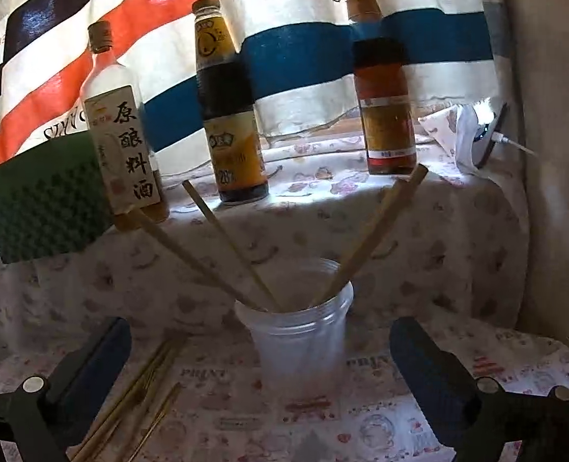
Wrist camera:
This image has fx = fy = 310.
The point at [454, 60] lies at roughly 27.7 centimeters from the camera.
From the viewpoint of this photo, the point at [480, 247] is 32.9 centimeters away.
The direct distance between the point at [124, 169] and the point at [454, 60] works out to 39.3 centimeters.
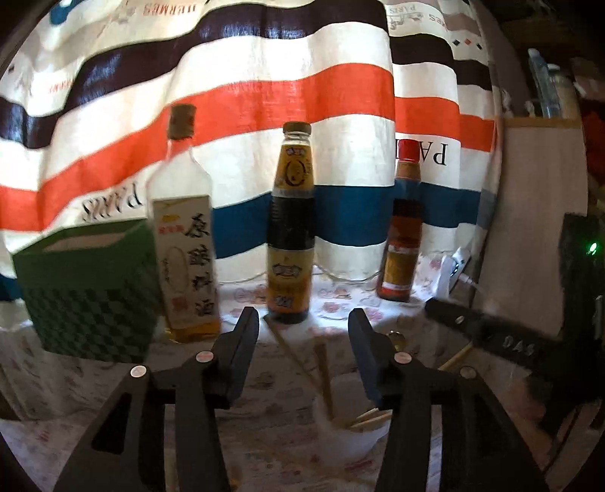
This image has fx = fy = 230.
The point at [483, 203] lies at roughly 30.3 centimeters from the camera.
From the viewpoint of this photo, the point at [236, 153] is 23.4 centimeters away.
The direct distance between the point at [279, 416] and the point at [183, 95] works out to 43.8 centimeters.
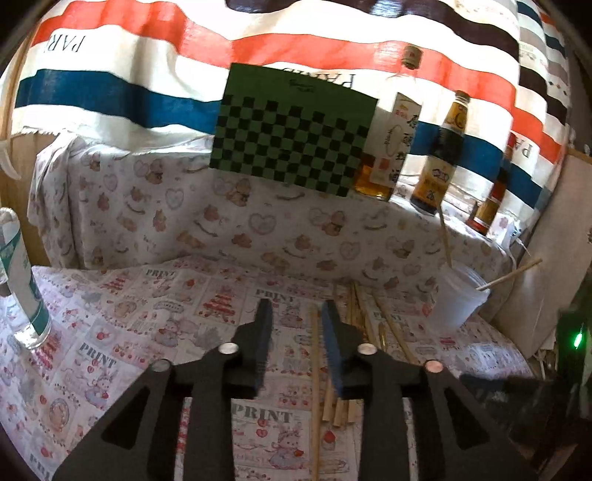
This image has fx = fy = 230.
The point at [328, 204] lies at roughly 29.6 centimeters from the camera.
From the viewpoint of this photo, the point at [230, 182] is 27.4 centimeters away.
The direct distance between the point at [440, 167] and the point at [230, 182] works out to 33.5 centimeters.
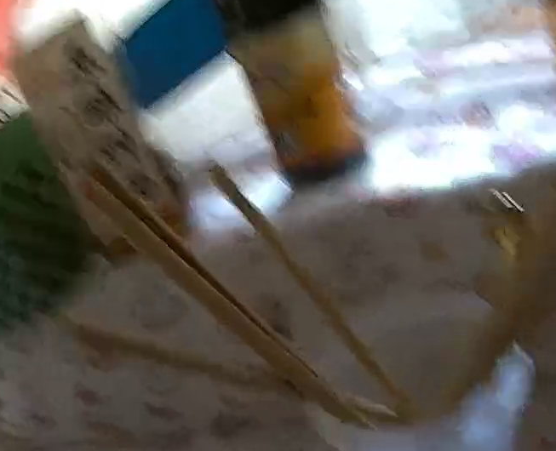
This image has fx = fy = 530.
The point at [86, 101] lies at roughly 30.0 centimeters from the camera.
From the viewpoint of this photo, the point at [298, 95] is 29.0 centimeters away.
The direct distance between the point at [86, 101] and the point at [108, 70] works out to 2.2 centimeters.
